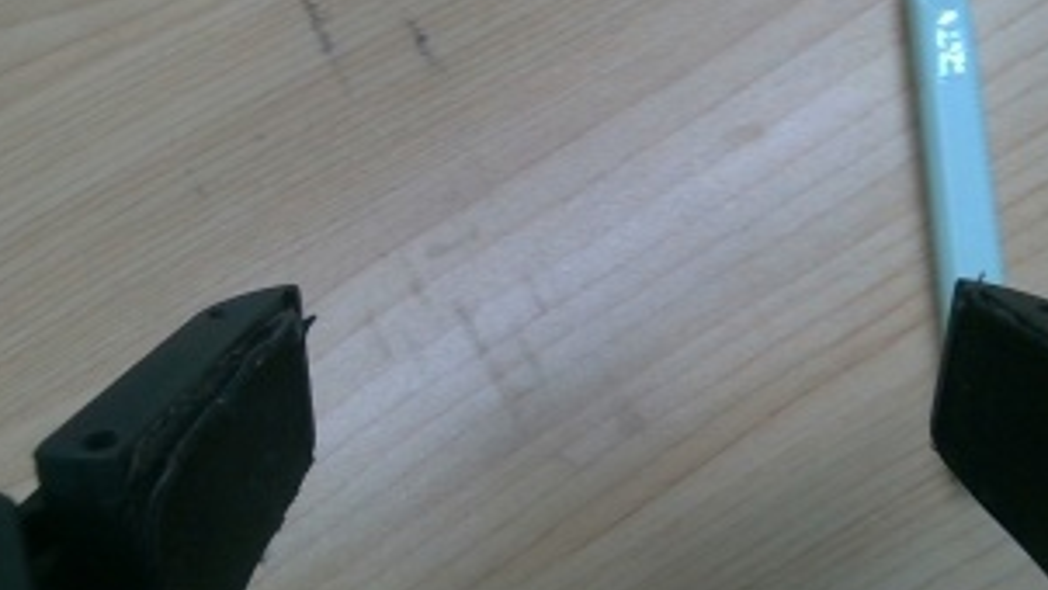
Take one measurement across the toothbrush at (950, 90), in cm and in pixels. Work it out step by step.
Actual size ≈ 1.4 cm
Opposite edges: (916, 94), (981, 87)
Apparent size = √((981 - 916)² + (94 - 87)²) = 65 px
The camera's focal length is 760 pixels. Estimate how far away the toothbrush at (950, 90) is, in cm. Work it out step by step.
Depth = focal length · actual size / apparent size = 760 · 1.4 / 65 = 16.4 cm
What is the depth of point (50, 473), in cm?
6.0
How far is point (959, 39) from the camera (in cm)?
16.3
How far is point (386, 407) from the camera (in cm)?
16.6
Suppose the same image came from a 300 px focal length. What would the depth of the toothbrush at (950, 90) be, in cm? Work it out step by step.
Depth = focal length · actual size / apparent size = 300 · 1.4 / 65 = 6.5 cm
